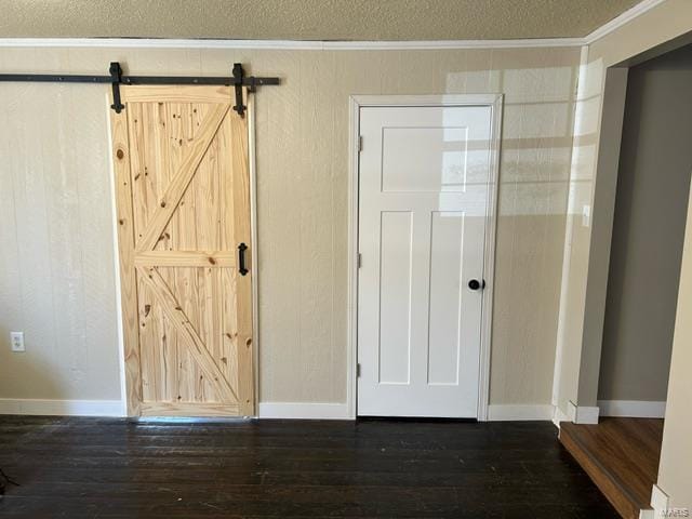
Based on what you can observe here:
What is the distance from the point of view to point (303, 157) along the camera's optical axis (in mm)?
2613

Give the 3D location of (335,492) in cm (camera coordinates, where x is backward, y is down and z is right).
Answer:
(-212, 120, -5)

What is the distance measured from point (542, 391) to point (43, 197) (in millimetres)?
3533

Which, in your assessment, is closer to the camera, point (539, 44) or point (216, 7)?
point (216, 7)

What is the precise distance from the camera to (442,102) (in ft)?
8.35

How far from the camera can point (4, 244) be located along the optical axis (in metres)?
2.71

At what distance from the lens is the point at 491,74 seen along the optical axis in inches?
99.7

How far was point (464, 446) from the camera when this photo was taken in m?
2.52

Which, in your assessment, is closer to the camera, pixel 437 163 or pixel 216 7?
pixel 216 7

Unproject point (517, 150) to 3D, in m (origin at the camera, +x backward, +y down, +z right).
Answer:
(-2.59, -0.68, 1.08)

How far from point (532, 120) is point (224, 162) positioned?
1954 mm

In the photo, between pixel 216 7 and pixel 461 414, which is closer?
pixel 216 7

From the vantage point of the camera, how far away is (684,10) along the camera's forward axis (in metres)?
1.71

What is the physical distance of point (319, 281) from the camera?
272 centimetres

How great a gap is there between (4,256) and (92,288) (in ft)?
1.99

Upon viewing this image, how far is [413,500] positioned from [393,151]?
1.96 metres

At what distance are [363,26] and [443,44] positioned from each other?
0.54m

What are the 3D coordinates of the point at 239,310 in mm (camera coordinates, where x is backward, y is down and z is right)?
(-2713, 339, -703)

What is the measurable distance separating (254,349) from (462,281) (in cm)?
145

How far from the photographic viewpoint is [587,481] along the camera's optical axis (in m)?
2.20

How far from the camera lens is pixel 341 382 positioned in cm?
279
